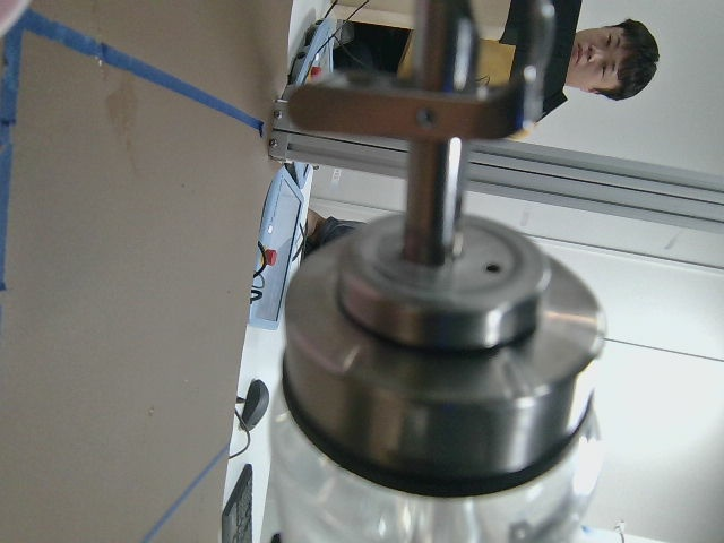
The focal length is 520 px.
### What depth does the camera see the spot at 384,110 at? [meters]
0.155 m.

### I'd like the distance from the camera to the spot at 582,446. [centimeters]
19.2 cm.

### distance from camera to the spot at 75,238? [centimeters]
31.0 cm.

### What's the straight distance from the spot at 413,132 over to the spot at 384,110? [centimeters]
1.1 cm.

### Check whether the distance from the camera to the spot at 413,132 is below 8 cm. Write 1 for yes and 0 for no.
0

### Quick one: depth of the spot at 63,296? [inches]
12.2 in.

